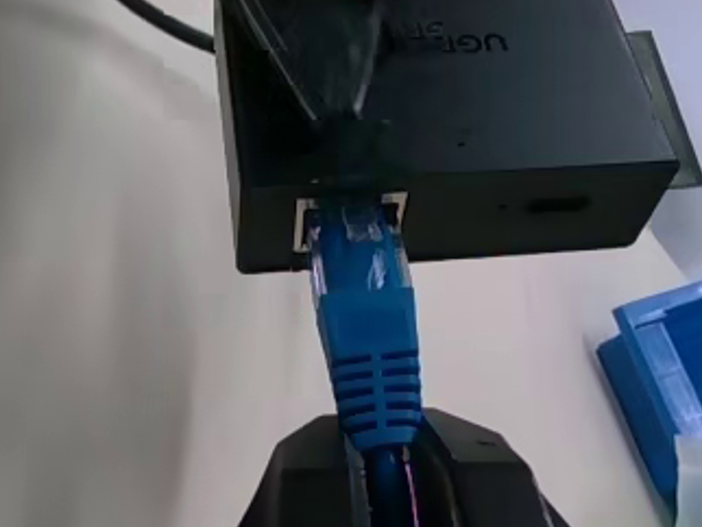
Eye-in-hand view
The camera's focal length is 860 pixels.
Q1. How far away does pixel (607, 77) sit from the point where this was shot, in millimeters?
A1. Approximately 132mm.

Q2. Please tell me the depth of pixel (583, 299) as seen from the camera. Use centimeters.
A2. 58.1cm or so.

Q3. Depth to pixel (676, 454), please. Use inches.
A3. 17.7in, roughly.

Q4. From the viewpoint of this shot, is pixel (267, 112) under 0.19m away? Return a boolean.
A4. true

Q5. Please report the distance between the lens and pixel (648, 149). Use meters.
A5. Maybe 0.124m.

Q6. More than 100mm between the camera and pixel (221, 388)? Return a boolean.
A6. true

